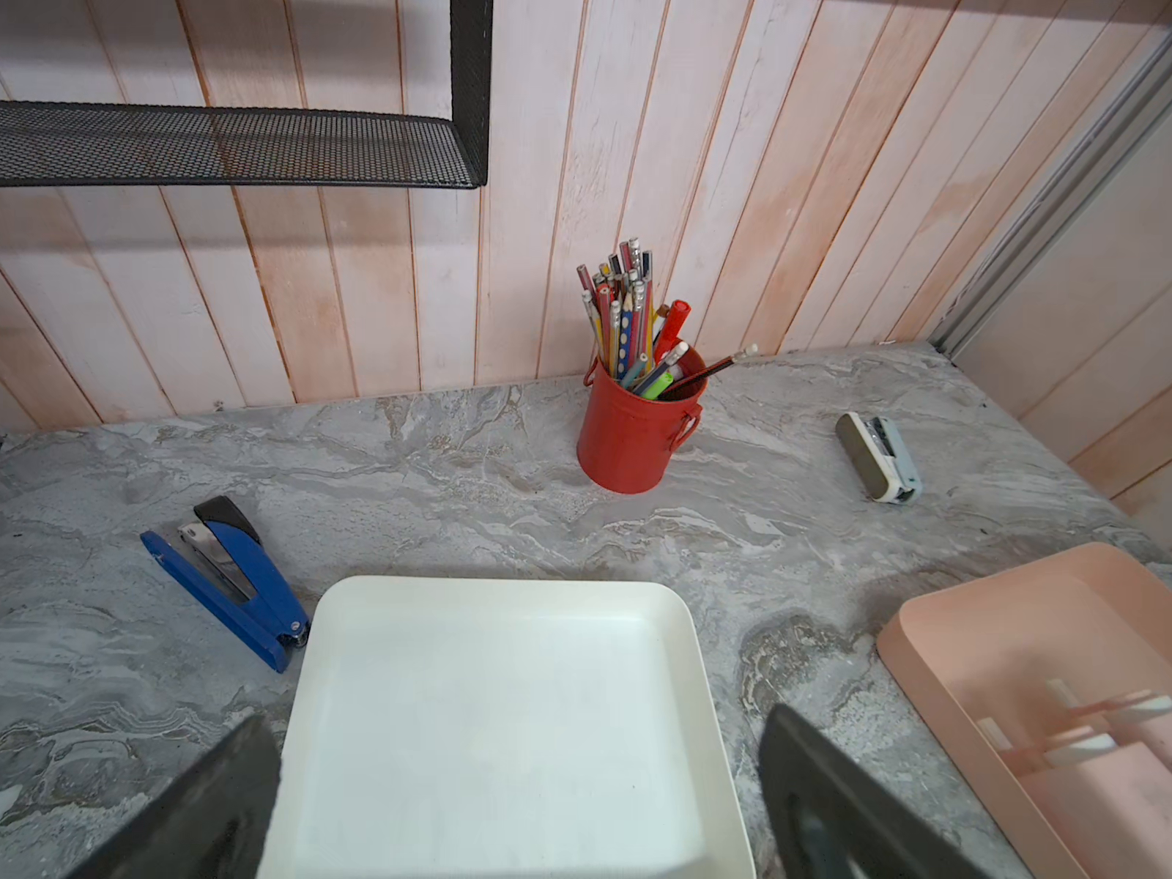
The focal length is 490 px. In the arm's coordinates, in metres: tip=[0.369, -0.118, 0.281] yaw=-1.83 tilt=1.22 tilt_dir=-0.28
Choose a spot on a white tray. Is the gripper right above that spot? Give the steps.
White tray: pixel (503, 734)
Going straight down, the gripper lands at: (483, 870)
Error right in the picture ~ 0.010 m
Error up in the picture ~ 0.067 m
Picture right, in the arm's axes = (cos(yaw), sin(yaw)) = (cos(-1.83), sin(-1.83)) = (-0.256, -0.967)
Picture up, in the arm's axes = (-sin(yaw), cos(yaw)) = (0.967, -0.256)
Move = error right * picture right + error up * picture up = 0.010 * (-0.256, -0.967) + 0.067 * (0.967, -0.256) = (0.062, -0.027) m
New position = tip + move = (0.369, -0.118) + (0.062, -0.027) = (0.431, -0.145) m
Length of the move = sqrt(0.062**2 + (-0.027)**2) = 0.068 m
Lined up (within 0.02 m)? 0.068 >= 0.02, so no
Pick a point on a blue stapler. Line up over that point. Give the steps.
Blue stapler: pixel (249, 599)
Going straight down, the gripper lands at: (483, 870)
Error right in the picture ~ -0.176 m
Error up in the picture ~ 0.140 m
Picture right, in the arm's axes = (cos(yaw), sin(yaw)) = (cos(-1.83), sin(-1.83)) = (-0.256, -0.967)
Picture up, in the arm's axes = (-sin(yaw), cos(yaw)) = (0.967, -0.256)
Move = error right * picture right + error up * picture up = -0.176 * (-0.256, -0.967) + 0.140 * (0.967, -0.256) = (0.180, 0.134) m
New position = tip + move = (0.369, -0.118) + (0.180, 0.134) = (0.549, 0.016) m
Length of the move = sqrt(0.180**2 + 0.134**2) = 0.224 m
Lined up to begin with (within 0.02 m)? 0.224 >= 0.02, so no
